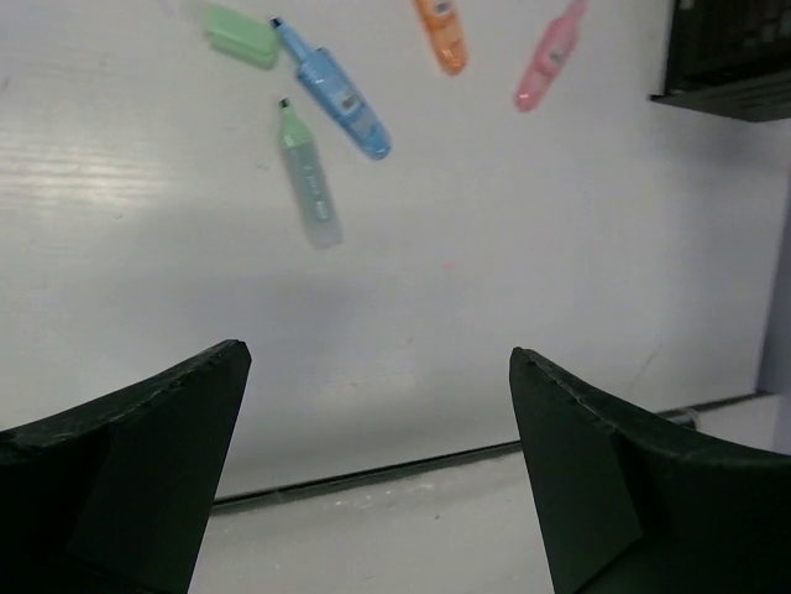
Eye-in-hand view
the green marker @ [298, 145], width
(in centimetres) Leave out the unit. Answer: 2.3
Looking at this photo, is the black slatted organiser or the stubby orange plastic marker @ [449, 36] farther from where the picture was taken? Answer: black slatted organiser
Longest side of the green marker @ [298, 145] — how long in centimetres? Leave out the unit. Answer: 10.4
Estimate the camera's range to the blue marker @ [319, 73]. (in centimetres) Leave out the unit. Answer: 32.6
